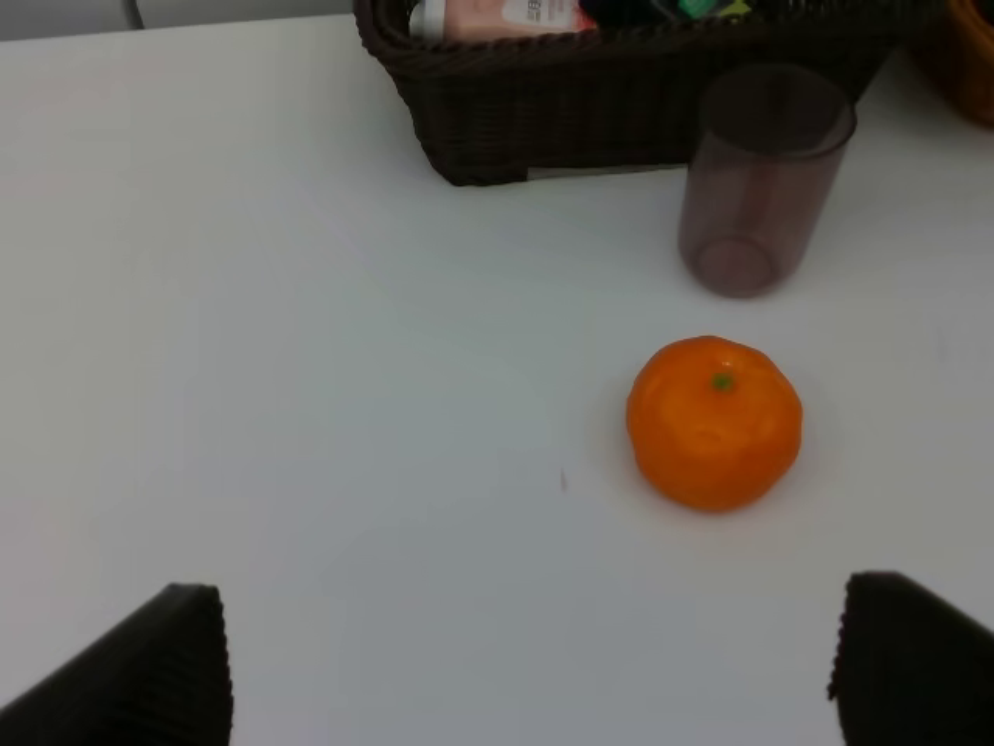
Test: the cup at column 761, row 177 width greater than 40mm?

yep

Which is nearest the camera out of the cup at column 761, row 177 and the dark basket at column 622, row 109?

the cup

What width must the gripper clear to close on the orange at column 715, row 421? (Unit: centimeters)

about 7.5cm

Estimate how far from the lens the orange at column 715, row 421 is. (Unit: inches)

about 15.4in

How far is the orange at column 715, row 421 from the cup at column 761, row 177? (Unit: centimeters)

about 11.8cm

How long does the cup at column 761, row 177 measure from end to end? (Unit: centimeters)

about 11.6cm

